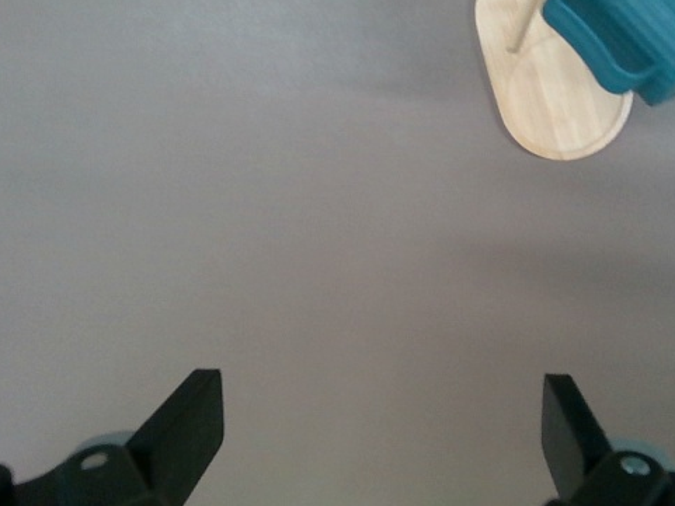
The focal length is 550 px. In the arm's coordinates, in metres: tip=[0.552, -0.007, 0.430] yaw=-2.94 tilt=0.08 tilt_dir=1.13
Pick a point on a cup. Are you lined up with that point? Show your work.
Cup: at (646, 4)
Spot straight below the gripper: (428, 194)
Gap right in the image ≈ 0.125 m
Gap up in the image ≈ 0.141 m
Image right, in the arm's axes = (cos(yaw), sin(yaw)) = (cos(-2.94), sin(-2.94)) = (-0.980, -0.200)
Image up, in the arm's axes = (-sin(yaw), cos(yaw)) = (0.200, -0.980)
Move = gap right × image right + gap up × image up = 0.125 × (-0.980, -0.200) + 0.141 × (0.200, -0.980) = (-0.094, -0.163) m
Goal = tip + move = (0.552, -0.007) + (-0.094, -0.163) = (0.458, -0.170) m
Distance to move = √((-0.094)² + (-0.163)²) = 0.188 m
Lined up (within 0.02 m)? 0.188 ≥ 0.02, so no
